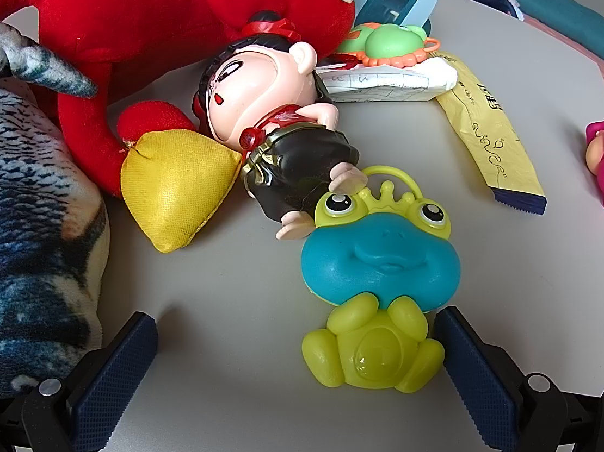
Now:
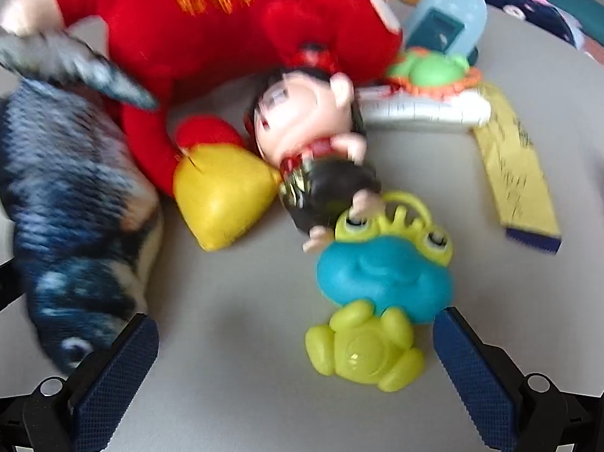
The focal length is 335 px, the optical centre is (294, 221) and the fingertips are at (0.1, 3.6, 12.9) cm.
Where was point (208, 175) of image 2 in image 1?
[158, 163]
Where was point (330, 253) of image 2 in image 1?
[315, 242]
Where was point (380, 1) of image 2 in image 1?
out of view
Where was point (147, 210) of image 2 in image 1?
[91, 213]
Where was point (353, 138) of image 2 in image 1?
[321, 106]
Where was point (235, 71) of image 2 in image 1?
[179, 56]
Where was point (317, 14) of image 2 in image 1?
out of view
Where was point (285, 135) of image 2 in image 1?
[244, 108]
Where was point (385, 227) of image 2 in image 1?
[372, 204]
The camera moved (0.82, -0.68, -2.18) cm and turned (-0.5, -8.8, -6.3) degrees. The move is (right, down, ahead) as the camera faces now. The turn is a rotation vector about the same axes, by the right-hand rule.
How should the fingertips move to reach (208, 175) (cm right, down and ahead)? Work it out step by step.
In image 1: (158, 163)
Lens distortion: too large to triangulate
Depth by eye ~ 13.9 cm
Right of the camera ~ -3.7 cm
Down from the camera ~ -2.0 cm
Offset = (right, down, depth) - fingertips = (-3.7, -2.0, 13.9) - (0.1, 3.6, 12.9) = (-3.8, -5.6, 1.0) cm
Between the fingers? no
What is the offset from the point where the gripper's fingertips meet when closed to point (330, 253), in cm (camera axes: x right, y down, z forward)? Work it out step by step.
In image 1: (315, 242)
Lens distortion: small
Without the rotation = (315, 242) rotated by (0.5, 8.8, 6.3) degrees = (365, 245)
Shift in x = 365 - 330 = 35 px
Pixels from centre = 365 - 294 = 71 px
Depth = (focal length * move right - pixels from centre * move ahead) / shift = (335 * 0.82 - 71 * (-2.18)) / 35 = (274.7 - (-154.78)) / 35 = 429.48 / 35 = 12.3 cm
Right of the camera = (x - centre x) * depth / focal length = (330 - 294) * 12.3 / 335 = 1.3 cm
Down from the camera = (y - centre y) * depth / focal length = (253 - 221) * 12.3 / 335 = 1.2 cm
Offset = (right, down, depth) - fingertips = (1.3, 1.2, 12.3) - (0.1, 3.6, 12.9) = (1.2, -2.4, -0.6) cm
Between the fingers? no
